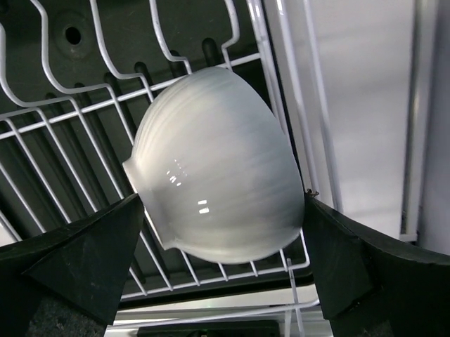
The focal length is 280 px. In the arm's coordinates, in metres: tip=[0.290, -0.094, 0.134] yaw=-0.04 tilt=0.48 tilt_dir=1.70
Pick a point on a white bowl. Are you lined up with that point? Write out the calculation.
White bowl: pixel (211, 161)
Spot straight below the gripper: (220, 201)
Gap right in the image ≈ -0.001 m
Gap up in the image ≈ 0.029 m
Image right, in the arm's axes = (cos(yaw), sin(yaw)) = (cos(-0.04), sin(-0.04)) = (0.999, -0.040)
Image up, in the arm's axes = (-sin(yaw), cos(yaw)) = (0.040, 0.999)
Move = gap right × image right + gap up × image up = -0.001 × (0.999, -0.040) + 0.029 × (0.040, 0.999) = (0.000, 0.029) m
Target = tip + move = (0.290, -0.094) + (0.000, 0.029) = (0.290, -0.065) m
Distance to move = √(0.000² + 0.029²) = 0.029 m
Lined up (within 0.02 m)? 0.029 ≥ 0.02, so no
